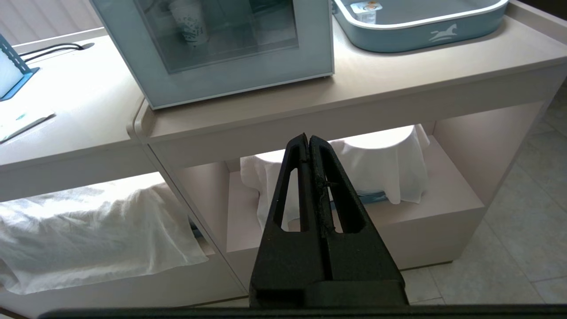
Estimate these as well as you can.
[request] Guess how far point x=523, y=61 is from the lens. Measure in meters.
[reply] roughly 0.523 meters
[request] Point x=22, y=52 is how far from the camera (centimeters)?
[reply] roughly 101.1 centimeters
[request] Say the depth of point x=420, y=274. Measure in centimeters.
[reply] roughly 113.9 centimeters
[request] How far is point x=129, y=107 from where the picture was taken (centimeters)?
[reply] roughly 63.2 centimeters
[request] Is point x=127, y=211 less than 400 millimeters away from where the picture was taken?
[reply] no
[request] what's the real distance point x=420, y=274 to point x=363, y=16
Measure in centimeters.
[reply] roughly 99.4 centimeters
